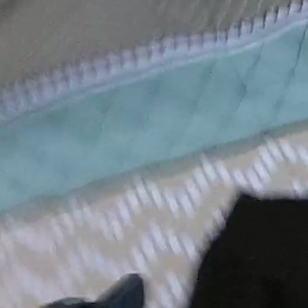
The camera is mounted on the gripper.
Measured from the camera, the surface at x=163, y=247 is 0.235 metres away.
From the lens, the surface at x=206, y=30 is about 0.322 metres away.
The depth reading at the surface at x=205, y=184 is 0.259 metres.
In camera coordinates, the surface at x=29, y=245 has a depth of 0.256 metres.
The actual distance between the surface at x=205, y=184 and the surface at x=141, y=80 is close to 0.101 metres.
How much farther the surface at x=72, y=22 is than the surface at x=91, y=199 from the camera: 0.069 metres.
